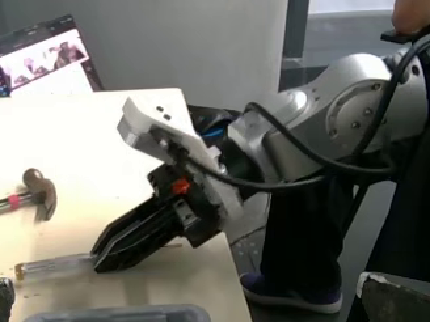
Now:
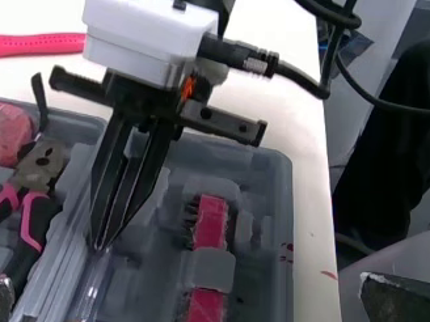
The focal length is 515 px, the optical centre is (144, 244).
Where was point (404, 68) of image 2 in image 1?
hidden
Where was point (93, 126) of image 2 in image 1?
out of view
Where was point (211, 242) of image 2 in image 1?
out of view
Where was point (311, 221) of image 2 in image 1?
out of view
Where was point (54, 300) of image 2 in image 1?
out of view
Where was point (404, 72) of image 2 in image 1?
hidden
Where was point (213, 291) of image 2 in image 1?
out of view
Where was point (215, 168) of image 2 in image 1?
out of view
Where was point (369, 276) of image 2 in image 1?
on the gripper
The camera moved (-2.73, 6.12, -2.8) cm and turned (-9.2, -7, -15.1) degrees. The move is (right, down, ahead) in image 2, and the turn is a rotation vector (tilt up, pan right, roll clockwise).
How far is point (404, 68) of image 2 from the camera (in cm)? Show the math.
In image 1: hidden, so can't triangulate
Estimated depth ≈ 99.5 cm
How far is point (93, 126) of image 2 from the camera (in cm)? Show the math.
In image 1: out of view, so can't triangulate
Estimated depth ≈ 35.4 cm
